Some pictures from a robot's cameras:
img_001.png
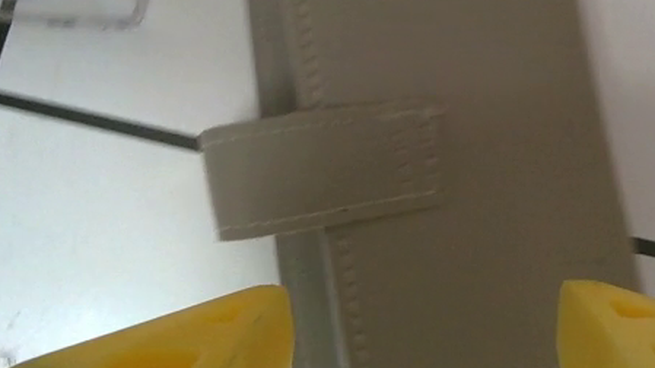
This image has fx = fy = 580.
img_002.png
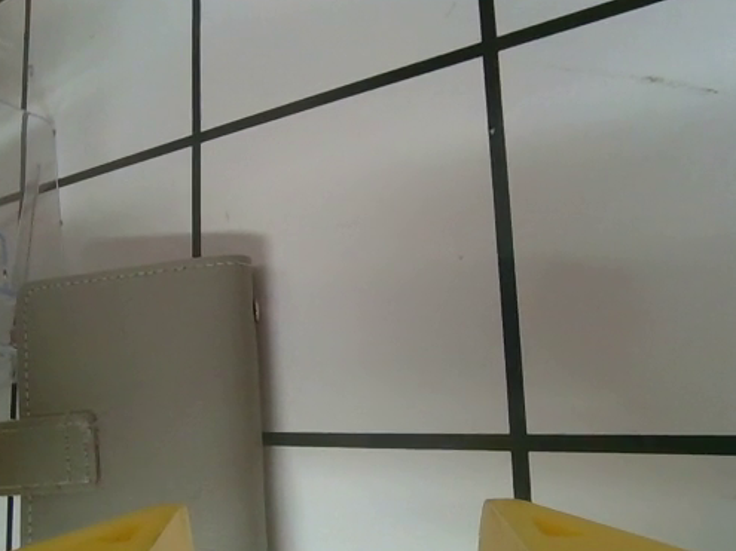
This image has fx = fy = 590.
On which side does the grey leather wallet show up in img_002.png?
left
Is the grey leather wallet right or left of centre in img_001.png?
right
